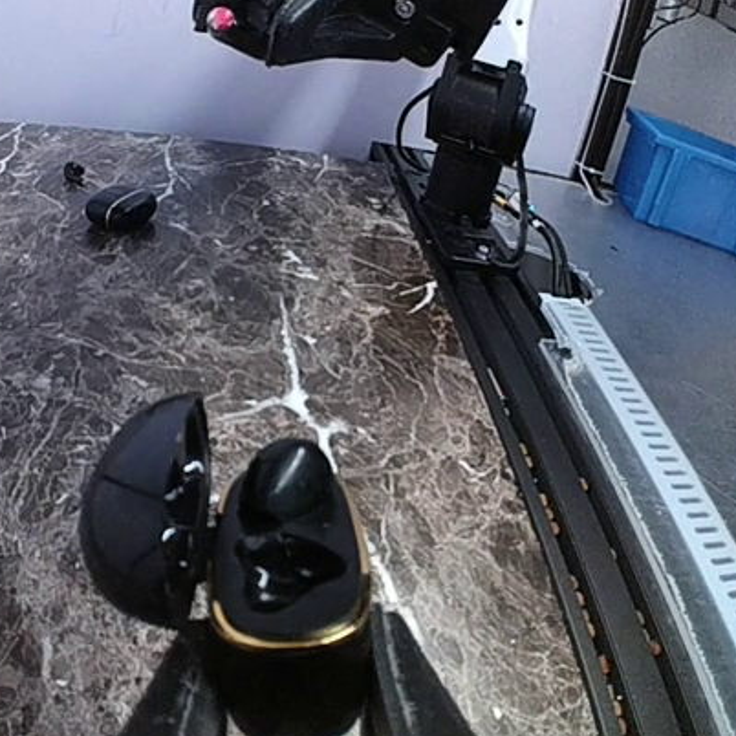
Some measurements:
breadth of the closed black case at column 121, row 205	5.4 cm.
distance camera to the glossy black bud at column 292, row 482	9.4 cm.
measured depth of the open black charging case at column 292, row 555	8.2 cm.
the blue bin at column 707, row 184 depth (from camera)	62.1 cm.
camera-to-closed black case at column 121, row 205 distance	44.9 cm.
